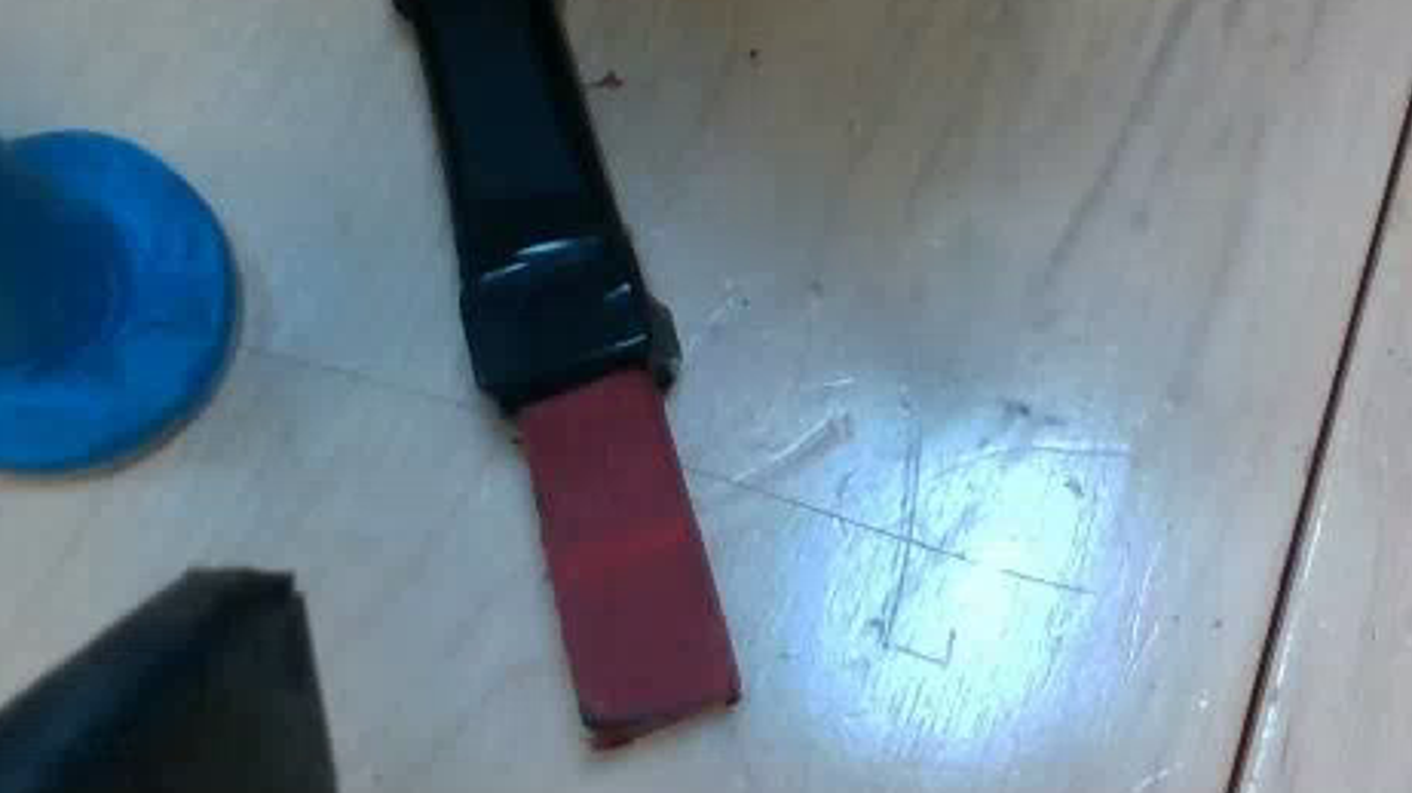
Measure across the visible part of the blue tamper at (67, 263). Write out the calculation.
Physical span ≈ 5.0 cm
Edge pixels: (67, 130), (67, 469)
Apparent span = 469 - 130 = 339 px
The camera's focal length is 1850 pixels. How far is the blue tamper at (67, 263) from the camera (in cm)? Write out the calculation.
Distance from the camera = focal length · physical span / apparent span = 1850 · 5.0 / 339 = 27.3 cm
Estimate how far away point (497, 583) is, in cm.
27.2
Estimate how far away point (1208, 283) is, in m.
0.290
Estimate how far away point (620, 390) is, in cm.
25.8
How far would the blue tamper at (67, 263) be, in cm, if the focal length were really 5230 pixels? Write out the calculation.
Distance from the camera = focal length · physical span / apparent span = 5230 · 5.0 / 339 = 77.1 cm
